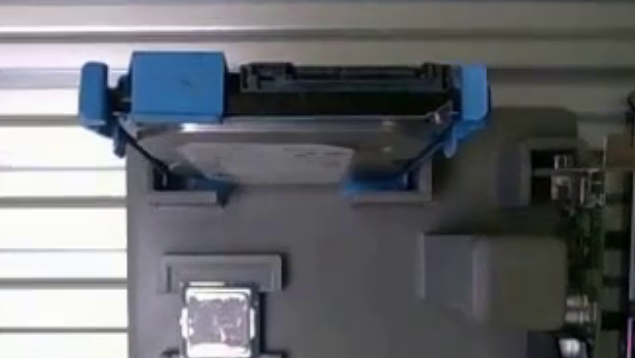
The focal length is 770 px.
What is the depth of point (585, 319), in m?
0.301
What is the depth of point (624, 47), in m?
0.370
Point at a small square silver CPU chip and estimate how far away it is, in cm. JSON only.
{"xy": [219, 312], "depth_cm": 35.7}
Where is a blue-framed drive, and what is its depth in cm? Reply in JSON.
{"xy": [219, 130], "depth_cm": 22.4}
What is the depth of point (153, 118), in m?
0.215
